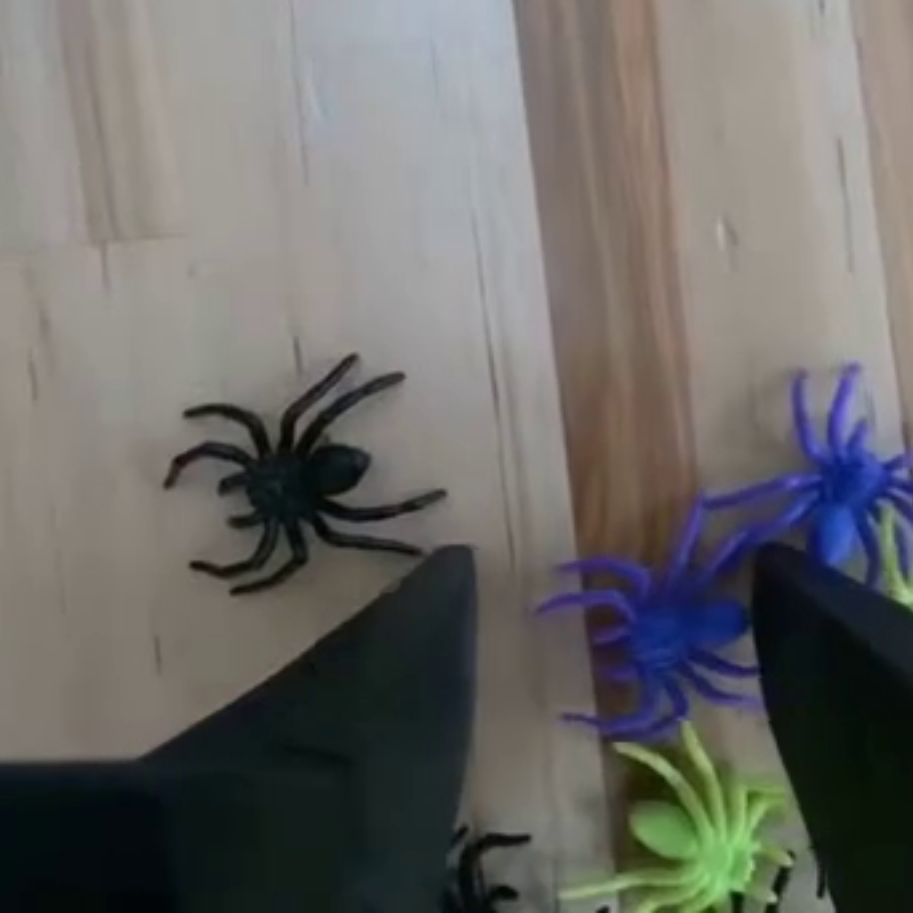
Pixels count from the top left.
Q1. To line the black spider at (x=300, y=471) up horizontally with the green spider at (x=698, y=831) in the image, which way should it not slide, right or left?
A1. left

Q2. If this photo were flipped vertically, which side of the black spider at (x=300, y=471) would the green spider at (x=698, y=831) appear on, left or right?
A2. right

